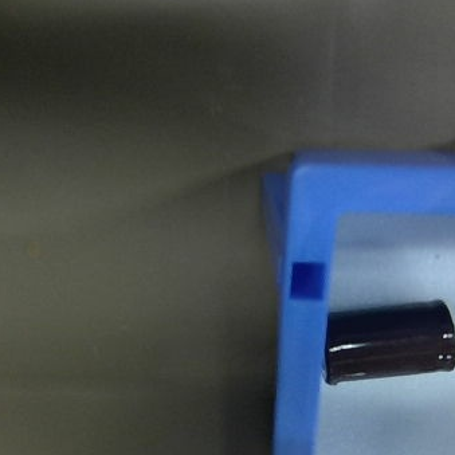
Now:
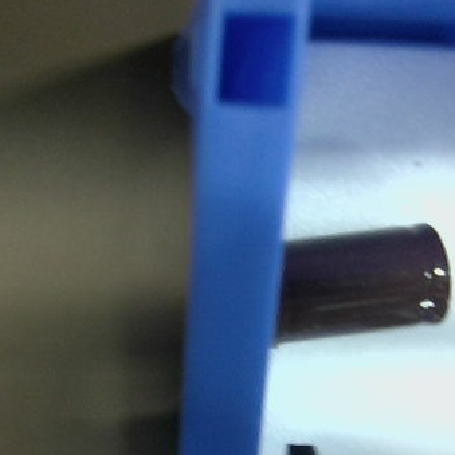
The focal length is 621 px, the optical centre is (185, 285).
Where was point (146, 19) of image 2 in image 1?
[244, 150]
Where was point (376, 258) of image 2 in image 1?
[404, 325]
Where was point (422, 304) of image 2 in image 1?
[437, 356]
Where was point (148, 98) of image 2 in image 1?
[244, 203]
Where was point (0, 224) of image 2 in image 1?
[140, 289]
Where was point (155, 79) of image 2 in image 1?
[249, 190]
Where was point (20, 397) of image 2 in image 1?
[151, 408]
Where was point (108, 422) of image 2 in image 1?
[212, 427]
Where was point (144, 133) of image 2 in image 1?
[241, 226]
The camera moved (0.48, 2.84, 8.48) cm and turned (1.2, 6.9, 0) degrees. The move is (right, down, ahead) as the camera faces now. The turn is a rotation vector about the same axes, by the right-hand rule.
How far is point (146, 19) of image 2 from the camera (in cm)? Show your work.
Same point in image 1: (244, 150)
Lens distortion: small
Without the rotation = (244, 150) rotated by (-1.2, -6.9, 0) degrees = (169, 164)
Shift in y = 164 - 19 = 145 px
Pixels from centre = 164 - 285 = -121 px
Depth = (focal length * move down - pixels from centre * move ahead) / shift = (621 * 2.84 - (-121) * 8.48) / 145 = (1763.64 - (-1026.08)) / 145 = 2789.72 / 145 = 19.2 cm
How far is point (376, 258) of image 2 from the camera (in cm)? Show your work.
Same point in image 1: (404, 325)
Lens distortion: small
Without the rotation = (404, 325) rotated by (-1.2, -6.9, 0) degrees = (323, 337)
Shift in y = 337 - 258 = 79 px
Pixels from centre = 337 - 285 = 52 px
Depth = (focal length * move down - pixels from centre * move ahead) / shift = (621 * 2.84 - 52 * 8.48) / 79 = (1763.64 - 440.96) / 79 = 1322.68 / 79 = 16.7 cm
